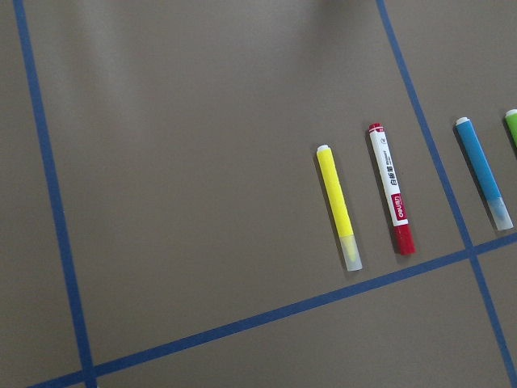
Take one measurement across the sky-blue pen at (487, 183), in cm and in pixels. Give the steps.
Actual span ≈ 13.3 cm
Edges: (461, 118), (506, 229)
Apparent span = √((506 − 461)² + (229 − 118)²) = 120 px
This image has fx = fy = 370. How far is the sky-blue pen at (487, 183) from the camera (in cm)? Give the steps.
Depth = focal length × actual span ÷ apparent span = 370 × 13.3 ÷ 120 = 41.0 cm
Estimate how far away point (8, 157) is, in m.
0.358
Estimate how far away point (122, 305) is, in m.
0.350
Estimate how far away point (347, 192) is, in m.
0.404
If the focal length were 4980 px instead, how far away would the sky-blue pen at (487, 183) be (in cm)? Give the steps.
Depth = focal length × actual span ÷ apparent span = 4980 × 13.3 ÷ 120 = 552.0 cm
